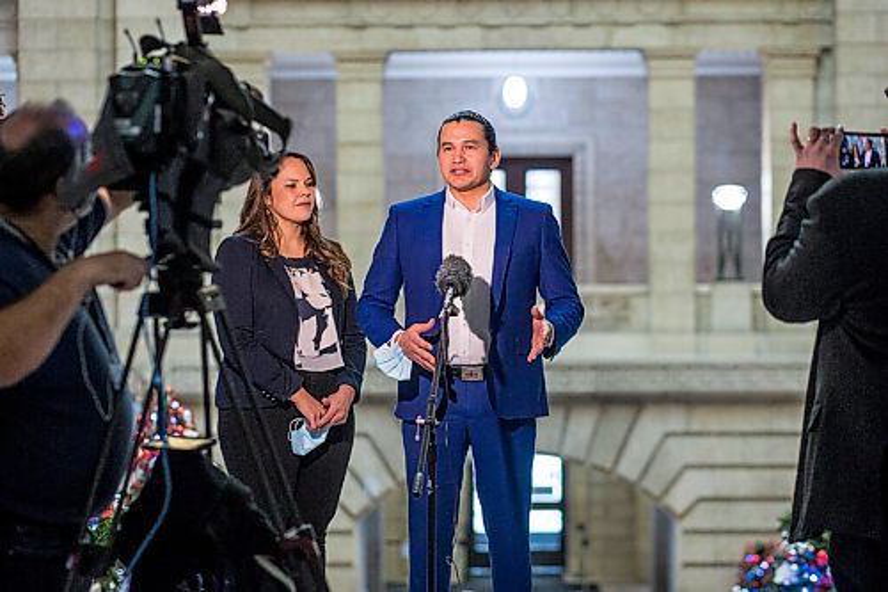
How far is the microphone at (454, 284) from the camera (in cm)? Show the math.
Opposite edges: (450, 254), (450, 303)
Actual size across the view ~ 14.2 cm
Size in pixels = 303 - 254 = 49 px
Focal length ~ 1950 px
Distance from the camera = focal length * actual size / size in pixels = 1950 * 14.2 / 49 = 565.1 cm
